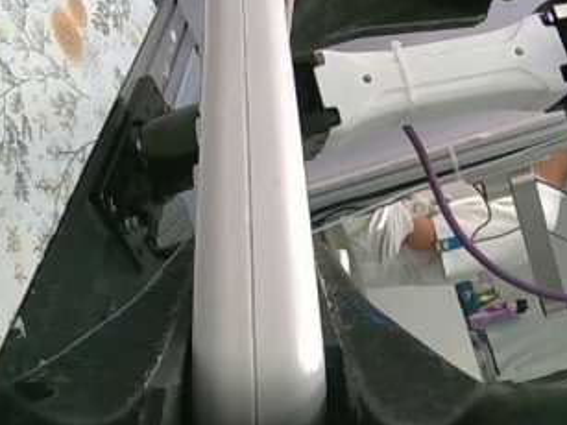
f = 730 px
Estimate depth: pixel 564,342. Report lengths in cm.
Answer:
Looks like 325.7 cm.
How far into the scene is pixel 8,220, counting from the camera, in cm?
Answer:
That's 36.9 cm.
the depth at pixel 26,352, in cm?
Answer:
Around 35.8 cm.
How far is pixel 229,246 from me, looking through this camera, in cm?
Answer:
Around 9.8 cm.
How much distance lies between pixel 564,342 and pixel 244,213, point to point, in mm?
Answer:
About 3439 mm.
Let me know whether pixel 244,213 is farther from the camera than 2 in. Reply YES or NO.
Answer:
YES
